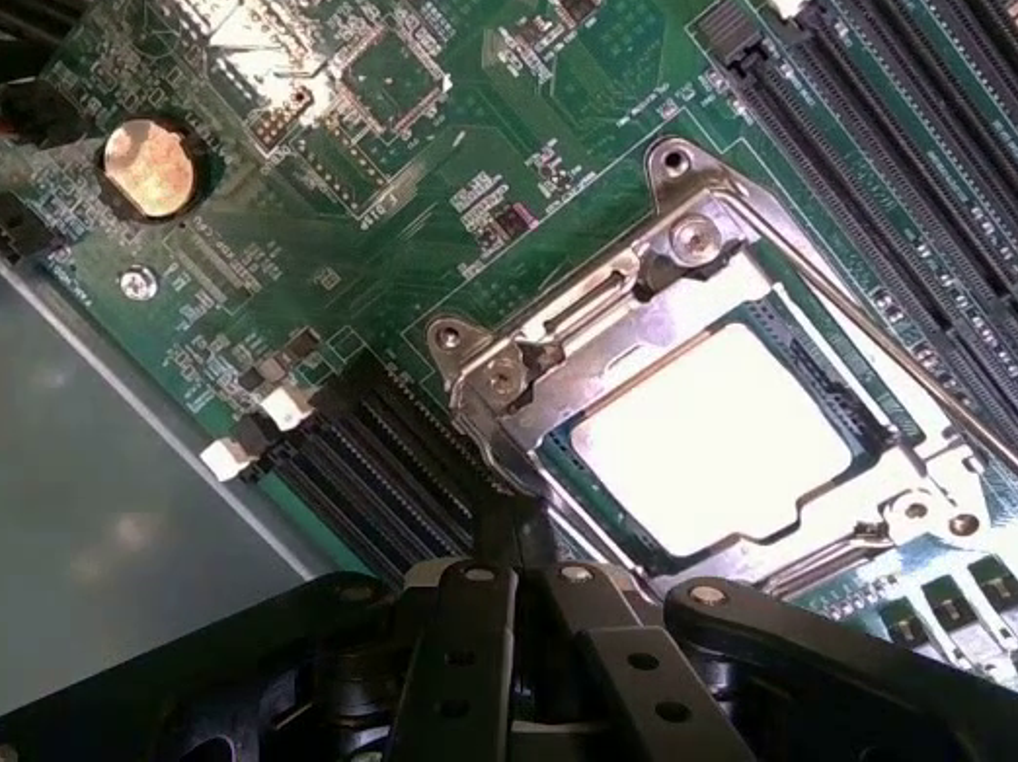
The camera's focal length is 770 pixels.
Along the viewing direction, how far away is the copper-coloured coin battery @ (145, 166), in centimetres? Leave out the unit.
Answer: 15.3
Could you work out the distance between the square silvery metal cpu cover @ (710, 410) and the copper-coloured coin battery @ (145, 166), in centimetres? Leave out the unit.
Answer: 12.1
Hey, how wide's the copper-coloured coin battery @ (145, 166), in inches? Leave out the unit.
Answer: 0.8
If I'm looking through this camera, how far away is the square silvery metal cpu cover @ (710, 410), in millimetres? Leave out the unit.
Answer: 146
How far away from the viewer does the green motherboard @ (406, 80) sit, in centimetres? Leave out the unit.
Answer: 14.3
